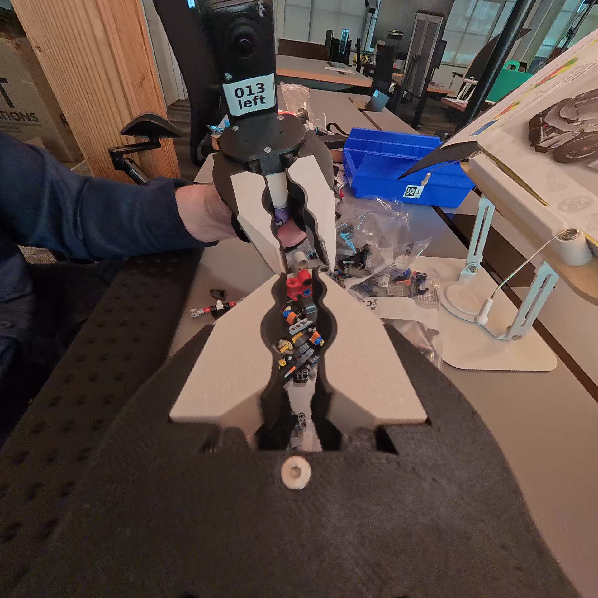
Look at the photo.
Please tell me whether pixel (145, 293) or pixel (71, 403) is farther from the camera.
[A] pixel (71, 403)
[B] pixel (145, 293)
[B]
distance from camera to pixel (311, 238)?
[A] 20.9 cm
[B] 43.1 cm
[A]
What's the distance to pixel (428, 194) from the camera position?
[A] 60.2 cm
[B] 107.0 cm
[A]
Less than 40 cm from the camera: is that where pixel (549, 192) is?
[A] No
[B] Yes
[B]
For this photo, is pixel (56, 193) or pixel (335, 182) closer to the camera?
[A] pixel (56, 193)
[B] pixel (335, 182)
[A]
